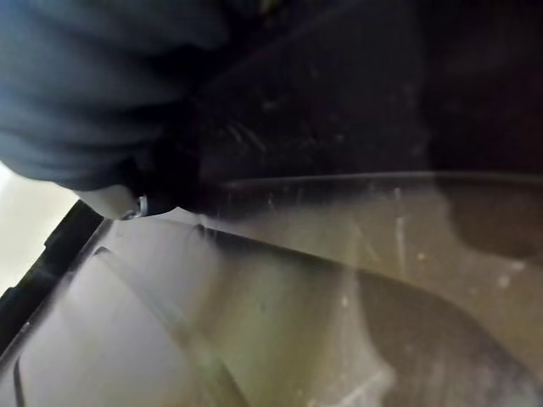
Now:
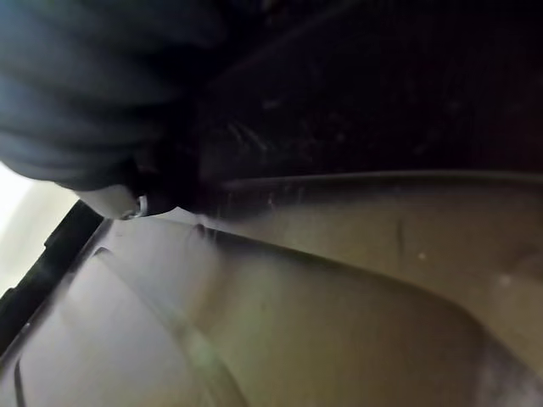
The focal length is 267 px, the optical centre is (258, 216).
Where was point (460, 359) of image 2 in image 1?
on the gripper
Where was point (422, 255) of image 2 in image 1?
moved
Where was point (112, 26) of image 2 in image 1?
on the gripper
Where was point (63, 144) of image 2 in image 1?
on the gripper
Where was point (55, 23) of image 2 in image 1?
on the gripper
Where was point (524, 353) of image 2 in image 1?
on the gripper
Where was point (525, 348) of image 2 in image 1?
on the gripper
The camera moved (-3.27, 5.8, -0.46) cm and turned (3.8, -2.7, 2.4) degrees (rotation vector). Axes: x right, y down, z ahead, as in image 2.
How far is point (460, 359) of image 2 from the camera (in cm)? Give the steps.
In image 1: it moves with the camera, so can't triangulate
Estimated depth ≈ 6.5 cm
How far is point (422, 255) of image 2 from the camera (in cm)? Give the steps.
In image 1: it moved, so can't triangulate
Estimated depth ≈ 7.7 cm
